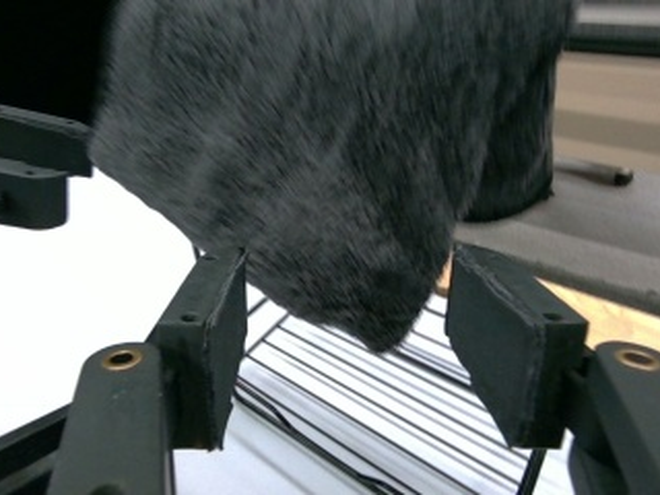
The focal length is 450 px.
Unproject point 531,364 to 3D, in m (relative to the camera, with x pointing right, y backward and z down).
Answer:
(0.032, -0.073, 0.019)

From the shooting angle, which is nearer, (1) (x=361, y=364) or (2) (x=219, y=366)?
(2) (x=219, y=366)

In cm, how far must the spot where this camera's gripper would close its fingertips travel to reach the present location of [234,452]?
23.9

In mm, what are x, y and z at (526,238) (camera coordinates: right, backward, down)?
(653, -1517, -31)

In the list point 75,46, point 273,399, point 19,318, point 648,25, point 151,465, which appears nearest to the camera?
point 151,465

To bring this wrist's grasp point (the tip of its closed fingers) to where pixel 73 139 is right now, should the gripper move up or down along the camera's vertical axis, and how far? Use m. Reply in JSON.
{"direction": "up", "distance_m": 0.055}

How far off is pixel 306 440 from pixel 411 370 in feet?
0.327

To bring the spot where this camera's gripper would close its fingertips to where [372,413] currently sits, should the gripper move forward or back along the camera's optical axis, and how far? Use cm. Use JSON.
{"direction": "forward", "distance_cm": 21.1}

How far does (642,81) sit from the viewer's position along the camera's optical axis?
111.1cm

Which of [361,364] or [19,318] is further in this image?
[19,318]

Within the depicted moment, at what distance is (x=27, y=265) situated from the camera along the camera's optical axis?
1.554ft

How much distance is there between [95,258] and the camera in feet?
1.575

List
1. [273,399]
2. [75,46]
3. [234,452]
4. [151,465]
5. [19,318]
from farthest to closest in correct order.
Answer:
[75,46] → [19,318] → [273,399] → [234,452] → [151,465]

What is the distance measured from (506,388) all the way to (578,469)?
0.051 feet

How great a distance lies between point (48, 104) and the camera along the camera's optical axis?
1391 mm

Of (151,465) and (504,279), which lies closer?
(151,465)

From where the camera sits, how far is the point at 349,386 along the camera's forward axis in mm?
343

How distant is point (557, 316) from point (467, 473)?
25.9 centimetres

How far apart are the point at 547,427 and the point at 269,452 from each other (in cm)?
26.1

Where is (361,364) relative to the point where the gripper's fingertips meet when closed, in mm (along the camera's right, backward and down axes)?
(22, -247, 85)

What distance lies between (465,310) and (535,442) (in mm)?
28

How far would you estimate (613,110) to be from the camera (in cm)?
117.3

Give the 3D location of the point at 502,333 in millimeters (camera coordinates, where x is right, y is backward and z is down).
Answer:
(31, -81, 15)

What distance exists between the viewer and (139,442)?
0.051 metres

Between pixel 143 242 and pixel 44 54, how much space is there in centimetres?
119.9

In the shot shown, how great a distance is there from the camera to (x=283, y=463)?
29.5 cm

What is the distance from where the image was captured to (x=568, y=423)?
7.4 centimetres
